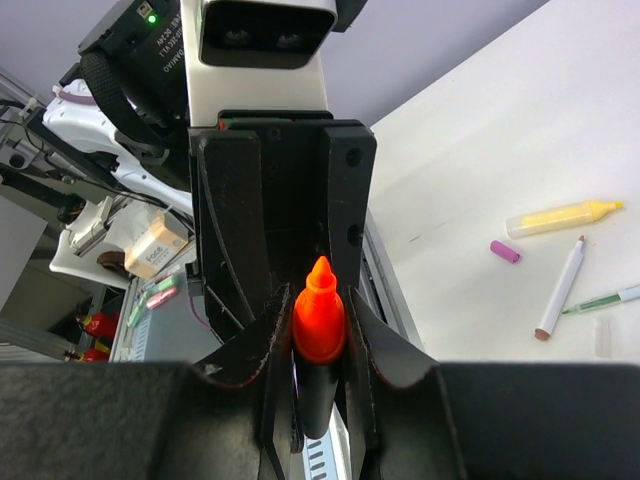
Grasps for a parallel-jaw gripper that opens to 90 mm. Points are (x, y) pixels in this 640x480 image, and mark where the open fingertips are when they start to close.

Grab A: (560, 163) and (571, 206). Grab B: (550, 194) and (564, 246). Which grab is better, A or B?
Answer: B

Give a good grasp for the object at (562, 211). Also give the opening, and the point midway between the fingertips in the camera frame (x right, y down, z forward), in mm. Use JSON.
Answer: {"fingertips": [[556, 201], [562, 237]], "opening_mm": 46, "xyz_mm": [243, -26, 401]}

